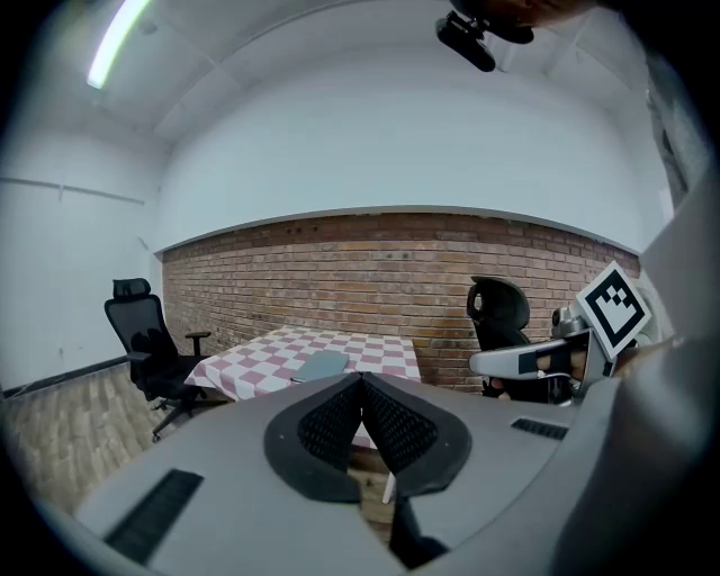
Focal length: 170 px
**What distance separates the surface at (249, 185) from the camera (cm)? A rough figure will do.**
~93 centimeters

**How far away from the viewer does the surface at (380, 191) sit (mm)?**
~760 millimeters

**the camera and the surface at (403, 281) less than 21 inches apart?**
No

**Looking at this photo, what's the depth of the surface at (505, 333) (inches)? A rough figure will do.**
~15 inches

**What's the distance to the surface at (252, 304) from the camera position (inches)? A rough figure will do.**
~45 inches

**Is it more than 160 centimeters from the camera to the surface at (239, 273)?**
No

